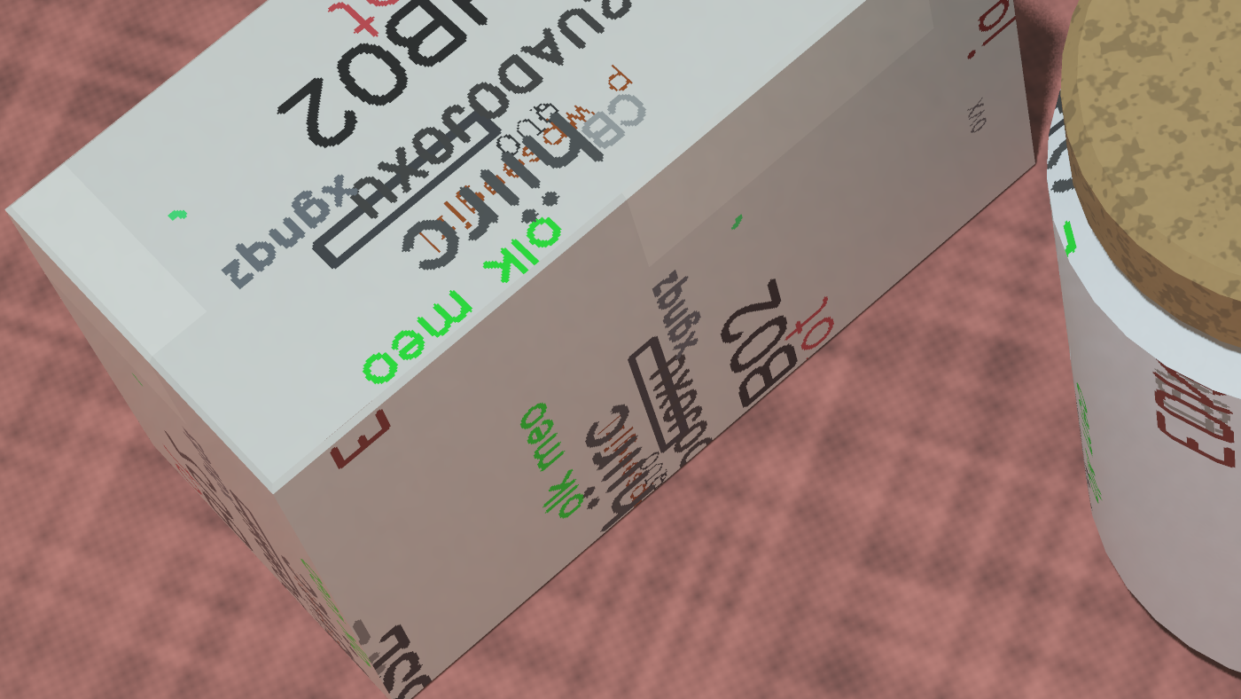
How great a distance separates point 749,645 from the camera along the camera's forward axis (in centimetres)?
49.8

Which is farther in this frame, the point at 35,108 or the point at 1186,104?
the point at 35,108

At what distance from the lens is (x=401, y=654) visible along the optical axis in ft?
1.615

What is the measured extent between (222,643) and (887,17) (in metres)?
0.135

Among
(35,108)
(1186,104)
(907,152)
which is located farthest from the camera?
(35,108)

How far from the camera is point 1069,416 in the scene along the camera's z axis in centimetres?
50.7

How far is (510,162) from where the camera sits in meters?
0.459

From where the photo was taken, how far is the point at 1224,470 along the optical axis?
0.425 m

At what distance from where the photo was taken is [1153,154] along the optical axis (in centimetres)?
40.1

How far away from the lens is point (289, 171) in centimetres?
46.5

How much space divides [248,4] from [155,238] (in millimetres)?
113

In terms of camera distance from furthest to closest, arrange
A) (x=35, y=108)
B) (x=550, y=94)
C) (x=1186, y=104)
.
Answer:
(x=35, y=108), (x=550, y=94), (x=1186, y=104)

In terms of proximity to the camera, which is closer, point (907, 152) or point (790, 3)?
point (790, 3)

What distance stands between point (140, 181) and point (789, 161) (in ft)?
0.286

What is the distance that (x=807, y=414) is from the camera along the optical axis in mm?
515

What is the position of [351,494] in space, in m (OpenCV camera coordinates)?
(-0.035, 0.019, 0.455)

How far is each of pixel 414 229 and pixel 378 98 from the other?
0.070 feet

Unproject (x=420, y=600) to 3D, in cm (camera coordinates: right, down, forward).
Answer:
(-2.8, 3.5, 48.6)

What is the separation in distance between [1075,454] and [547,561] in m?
0.077

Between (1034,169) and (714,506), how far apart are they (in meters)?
0.072

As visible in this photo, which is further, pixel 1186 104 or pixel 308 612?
pixel 308 612

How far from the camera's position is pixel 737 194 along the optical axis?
0.473m

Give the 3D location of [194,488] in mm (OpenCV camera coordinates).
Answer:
(-63, 21, 524)
